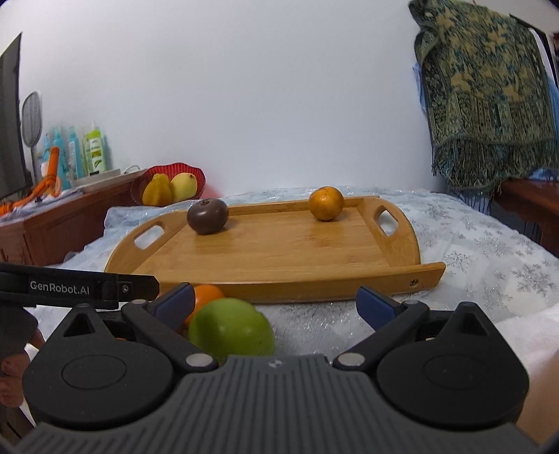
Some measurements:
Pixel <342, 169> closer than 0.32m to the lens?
no
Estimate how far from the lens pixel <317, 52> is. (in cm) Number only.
65.4
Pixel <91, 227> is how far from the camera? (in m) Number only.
0.513
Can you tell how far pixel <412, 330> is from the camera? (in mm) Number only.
71
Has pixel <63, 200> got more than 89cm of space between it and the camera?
no
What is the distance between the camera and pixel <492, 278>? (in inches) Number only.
7.9
